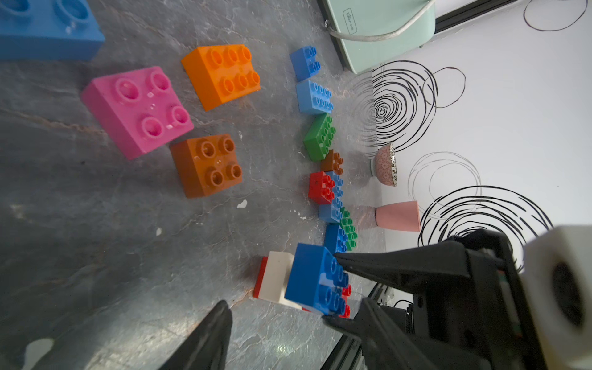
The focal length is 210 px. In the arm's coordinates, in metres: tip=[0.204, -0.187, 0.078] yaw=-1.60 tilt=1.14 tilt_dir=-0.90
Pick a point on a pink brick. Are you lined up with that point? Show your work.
Pink brick: at (132, 102)
Spot straight below the gripper: (198, 281)
Offset right in the image ≈ -0.052 m
Offset up in the image ≈ 0.083 m
Image right, in the arm's axes = (cos(yaw), sin(yaw)) = (cos(-1.60), sin(-1.60)) = (-0.029, -1.000)
Image up, in the arm's axes = (-sin(yaw), cos(yaw)) = (1.000, -0.029)
Move = offset right * image right + offset up * image up = -0.052 * (-0.029, -1.000) + 0.083 * (1.000, -0.029) = (0.085, 0.050) m
Goal = tip + move = (0.204, -0.187) + (0.085, 0.050) = (0.289, -0.137) m
Length of the move = sqrt(0.085^2 + 0.050^2) = 0.099 m
Lined up (within 0.02 m)? 0.099 >= 0.02, so no
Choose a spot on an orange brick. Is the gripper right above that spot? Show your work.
Orange brick: at (219, 67)
Spot straight below the gripper: (198, 281)
Offset right in the image ≈ -0.008 m (measured in the arm's xy plane; from this camera angle, the point appears right of the landing spot)
Offset up in the image ≈ 0.129 m
Image right, in the arm's axes = (cos(yaw), sin(yaw)) = (cos(-1.60), sin(-1.60)) = (-0.029, -1.000)
Image up, in the arm's axes = (-sin(yaw), cos(yaw)) = (1.000, -0.029)
Move = offset right * image right + offset up * image up = -0.008 * (-0.029, -1.000) + 0.129 * (1.000, -0.029) = (0.129, 0.004) m
Goal = tip + move = (0.204, -0.187) + (0.129, 0.004) = (0.333, -0.183) m
Length of the move = sqrt(0.129^2 + 0.004^2) = 0.129 m
Lined up (within 0.02 m)? 0.129 >= 0.02, so no
